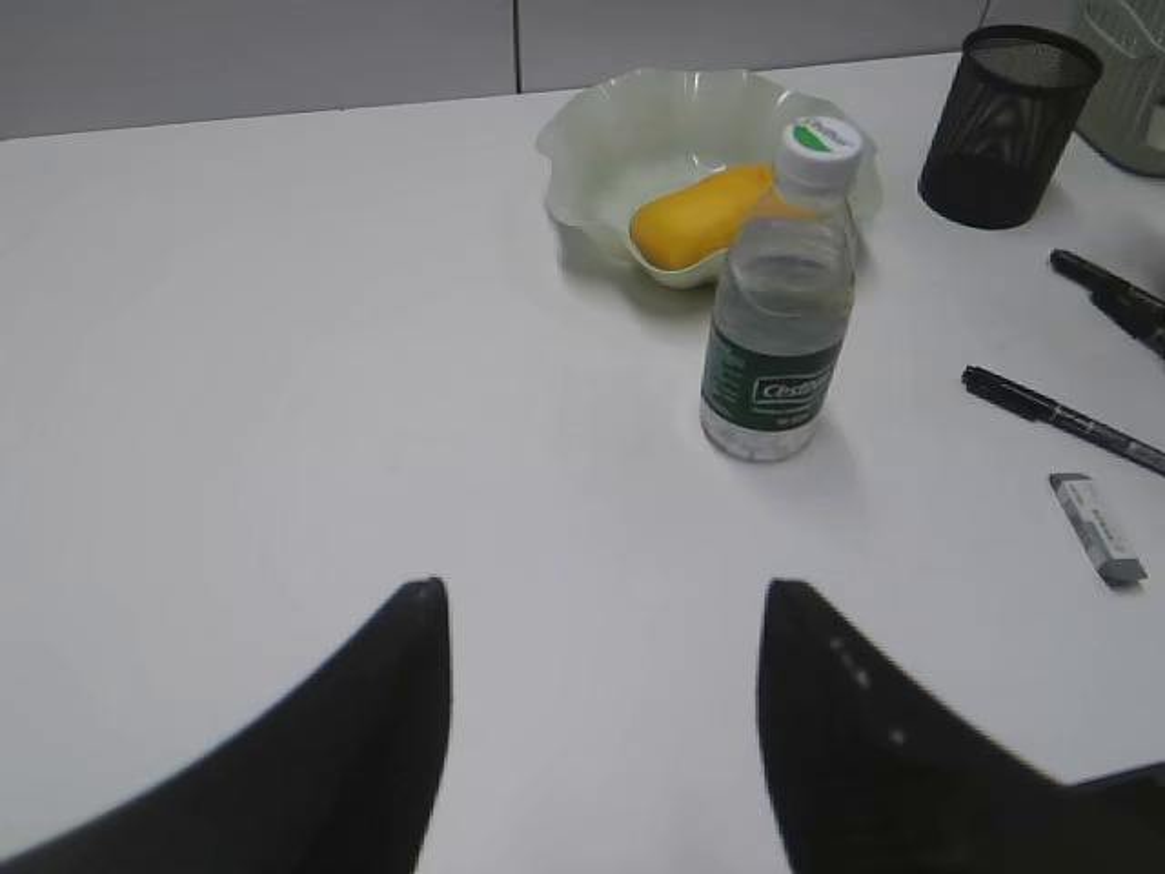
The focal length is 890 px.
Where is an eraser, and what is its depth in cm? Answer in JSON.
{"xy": [1098, 530], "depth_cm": 41.3}
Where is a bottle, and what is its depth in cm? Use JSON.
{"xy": [780, 310], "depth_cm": 38.0}
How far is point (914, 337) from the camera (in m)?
0.52
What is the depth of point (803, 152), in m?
0.34
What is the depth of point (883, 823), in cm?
7.4
